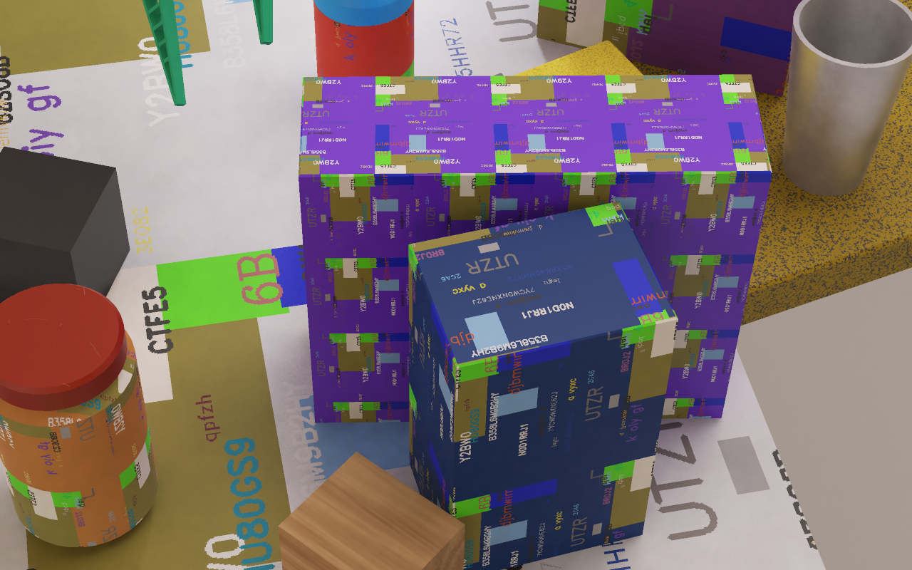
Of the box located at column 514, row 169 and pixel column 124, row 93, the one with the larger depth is pixel column 124, row 93.
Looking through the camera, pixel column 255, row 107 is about 101.9 centimetres away.
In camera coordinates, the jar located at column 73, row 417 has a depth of 74.5 centimetres.
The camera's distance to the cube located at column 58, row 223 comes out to 87.1 centimetres.
